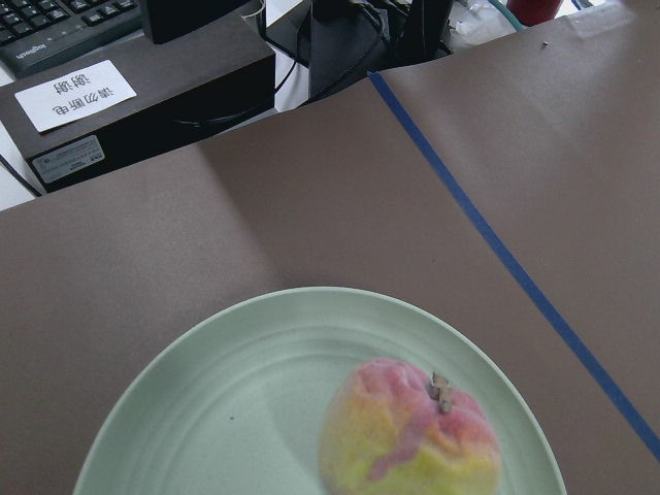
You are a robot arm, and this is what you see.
depth of point (309, 463) (millimeters): 243
depth to point (615, 419) (millimeters): 281
depth to point (217, 169) (millimeters): 330
point (507, 424) observed depth (millimeters): 249
point (84, 138) camera depth (millimeters): 369
point (171, 317)–point (469, 135) distance (millimeters): 260
